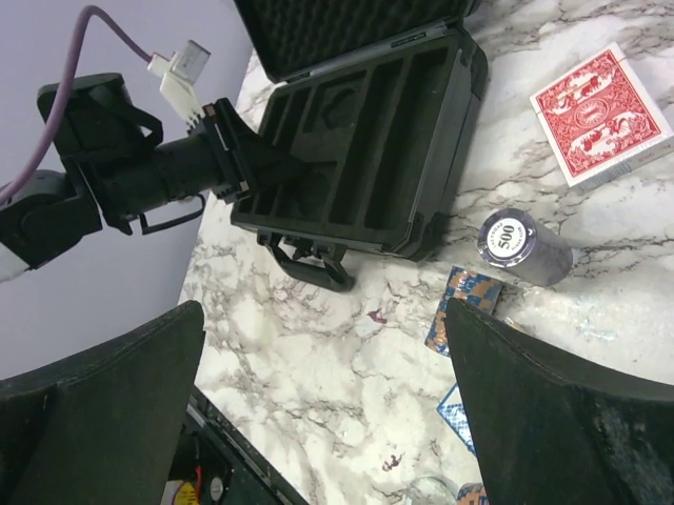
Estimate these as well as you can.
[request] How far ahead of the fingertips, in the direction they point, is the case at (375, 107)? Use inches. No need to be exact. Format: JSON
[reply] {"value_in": 12}
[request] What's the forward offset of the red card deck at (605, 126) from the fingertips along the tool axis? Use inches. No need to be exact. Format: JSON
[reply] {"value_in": 7}
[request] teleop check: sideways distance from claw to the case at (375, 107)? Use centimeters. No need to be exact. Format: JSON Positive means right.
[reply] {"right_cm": 4}
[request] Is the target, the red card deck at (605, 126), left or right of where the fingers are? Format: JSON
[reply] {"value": "right"}
